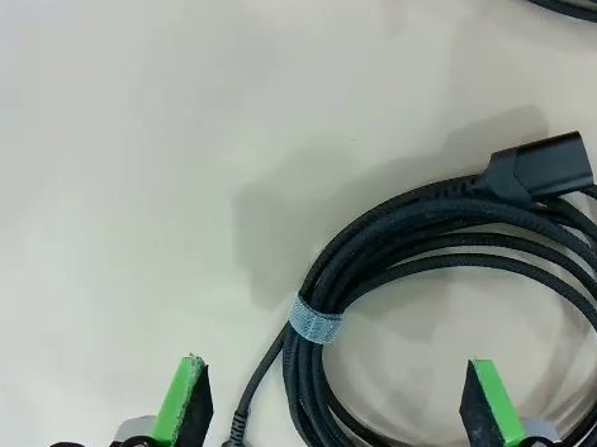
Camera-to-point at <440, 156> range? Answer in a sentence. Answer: That's 0.147m.
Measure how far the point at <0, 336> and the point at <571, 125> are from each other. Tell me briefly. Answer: Roughly 0.311m.
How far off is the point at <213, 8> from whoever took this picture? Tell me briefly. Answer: Roughly 0.149m.
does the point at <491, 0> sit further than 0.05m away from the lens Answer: Yes.
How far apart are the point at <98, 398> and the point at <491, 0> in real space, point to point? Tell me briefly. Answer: Somewhere around 0.261m.
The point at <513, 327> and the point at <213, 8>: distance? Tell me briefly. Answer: Around 0.161m.
